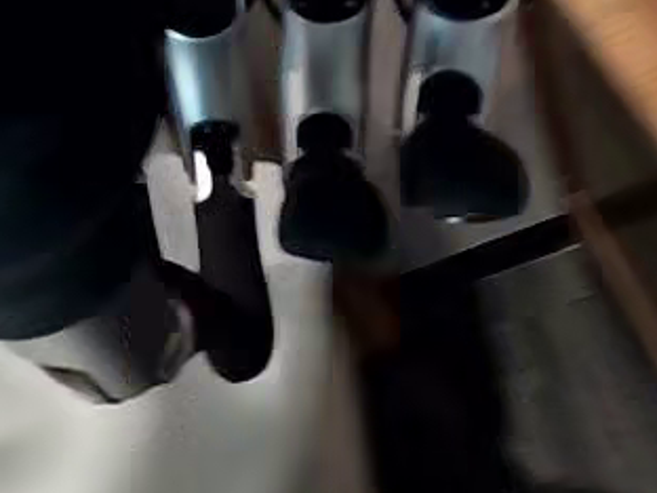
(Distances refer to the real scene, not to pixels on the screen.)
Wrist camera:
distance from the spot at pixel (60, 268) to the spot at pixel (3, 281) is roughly 0.9cm
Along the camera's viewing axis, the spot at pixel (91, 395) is 12.8cm out.
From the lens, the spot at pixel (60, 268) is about 9.8cm away.
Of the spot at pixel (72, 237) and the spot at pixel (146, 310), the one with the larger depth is the spot at pixel (146, 310).
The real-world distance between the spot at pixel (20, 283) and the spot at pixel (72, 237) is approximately 1.2cm.
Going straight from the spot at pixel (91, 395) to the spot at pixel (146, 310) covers 2.6cm.
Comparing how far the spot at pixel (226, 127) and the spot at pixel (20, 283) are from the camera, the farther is the spot at pixel (226, 127).
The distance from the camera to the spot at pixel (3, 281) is 9.7cm.
